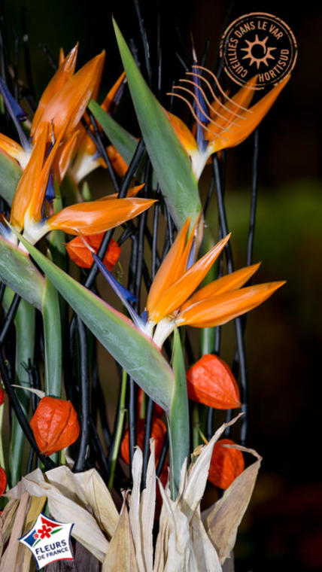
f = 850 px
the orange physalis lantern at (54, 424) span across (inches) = 1.7
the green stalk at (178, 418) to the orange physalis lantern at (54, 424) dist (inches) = 4.3
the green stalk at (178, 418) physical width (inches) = 0.7
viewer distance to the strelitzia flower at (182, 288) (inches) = 28.6
